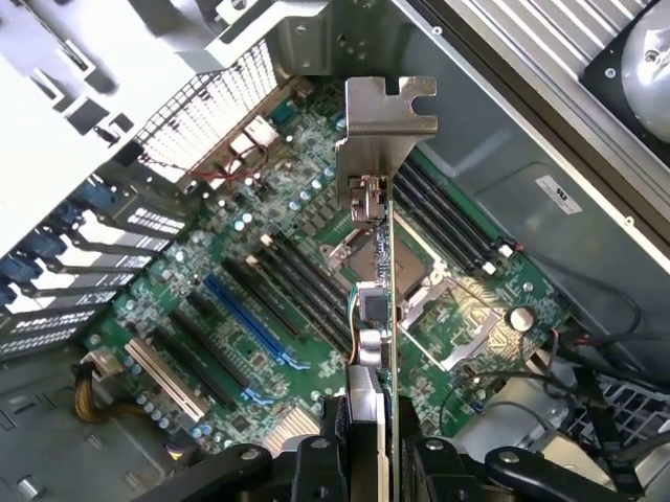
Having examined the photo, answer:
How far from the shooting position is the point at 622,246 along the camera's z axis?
0.225 meters

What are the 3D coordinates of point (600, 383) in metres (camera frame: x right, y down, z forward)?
(0.230, 0.110, 0.352)

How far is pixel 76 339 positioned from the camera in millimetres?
349

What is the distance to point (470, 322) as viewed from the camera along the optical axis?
1.154ft

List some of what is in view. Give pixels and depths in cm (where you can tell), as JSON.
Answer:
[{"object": "green motherboard", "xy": [261, 282], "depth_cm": 35.2}, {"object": "gpu", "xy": [373, 314]}]

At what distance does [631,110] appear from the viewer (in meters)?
0.377

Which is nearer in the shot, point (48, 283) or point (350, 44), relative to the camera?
point (48, 283)

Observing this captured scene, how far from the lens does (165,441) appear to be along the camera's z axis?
340 mm

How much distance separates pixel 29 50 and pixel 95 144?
0.266 metres

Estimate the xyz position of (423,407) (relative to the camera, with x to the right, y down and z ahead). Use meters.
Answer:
(0.076, 0.129, 0.348)

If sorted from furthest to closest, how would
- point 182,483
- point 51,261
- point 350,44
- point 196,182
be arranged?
1. point 196,182
2. point 350,44
3. point 51,261
4. point 182,483

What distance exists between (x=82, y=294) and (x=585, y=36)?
496mm

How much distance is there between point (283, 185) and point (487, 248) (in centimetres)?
18.3

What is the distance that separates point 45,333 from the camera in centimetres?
29.5

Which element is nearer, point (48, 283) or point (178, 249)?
point (48, 283)

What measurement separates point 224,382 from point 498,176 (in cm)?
27.1

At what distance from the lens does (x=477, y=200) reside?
0.347m

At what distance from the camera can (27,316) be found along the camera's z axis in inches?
10.09
